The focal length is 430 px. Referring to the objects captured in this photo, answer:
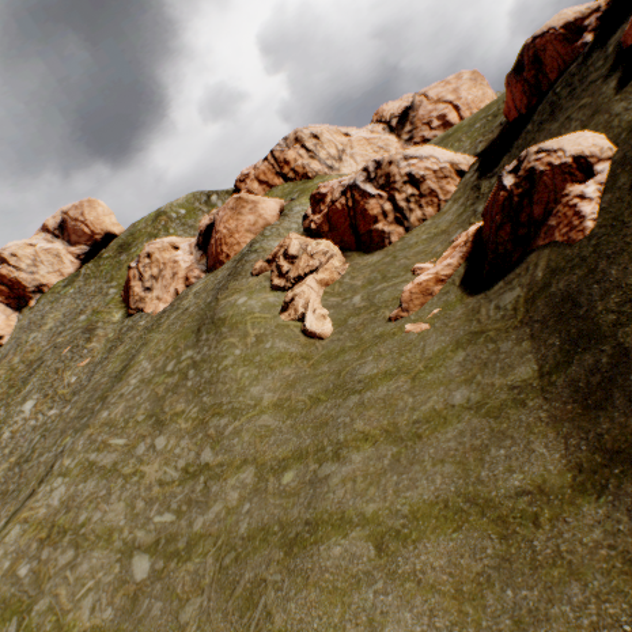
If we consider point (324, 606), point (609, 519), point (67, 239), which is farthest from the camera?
point (67, 239)

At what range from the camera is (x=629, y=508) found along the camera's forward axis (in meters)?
7.45

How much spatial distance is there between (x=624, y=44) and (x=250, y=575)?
22693mm

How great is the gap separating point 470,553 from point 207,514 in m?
10.5

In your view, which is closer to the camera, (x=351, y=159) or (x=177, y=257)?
(x=177, y=257)

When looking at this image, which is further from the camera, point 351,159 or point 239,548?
point 351,159

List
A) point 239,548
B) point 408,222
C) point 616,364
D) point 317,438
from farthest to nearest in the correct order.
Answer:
point 408,222 → point 317,438 → point 239,548 → point 616,364

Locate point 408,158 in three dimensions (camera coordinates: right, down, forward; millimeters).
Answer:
(6340, -10913, 30164)

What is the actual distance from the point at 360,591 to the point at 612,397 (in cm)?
674

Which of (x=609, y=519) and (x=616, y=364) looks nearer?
(x=609, y=519)

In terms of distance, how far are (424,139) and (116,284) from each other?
46492mm

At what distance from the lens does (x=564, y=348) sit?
1093 cm

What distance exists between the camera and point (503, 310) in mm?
14382

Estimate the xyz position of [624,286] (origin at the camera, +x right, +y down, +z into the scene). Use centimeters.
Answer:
(713, -70, 1029)

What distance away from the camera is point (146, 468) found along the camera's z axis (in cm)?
2091

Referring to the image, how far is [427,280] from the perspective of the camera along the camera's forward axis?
779 inches

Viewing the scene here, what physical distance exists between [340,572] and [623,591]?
584 centimetres

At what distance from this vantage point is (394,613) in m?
8.93

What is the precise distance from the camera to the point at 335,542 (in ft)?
37.0

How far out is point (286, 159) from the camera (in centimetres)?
6040

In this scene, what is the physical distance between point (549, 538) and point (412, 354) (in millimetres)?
9104

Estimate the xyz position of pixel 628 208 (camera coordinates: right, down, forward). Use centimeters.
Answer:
(822, -284, 1170)

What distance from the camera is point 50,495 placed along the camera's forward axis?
23.1 meters
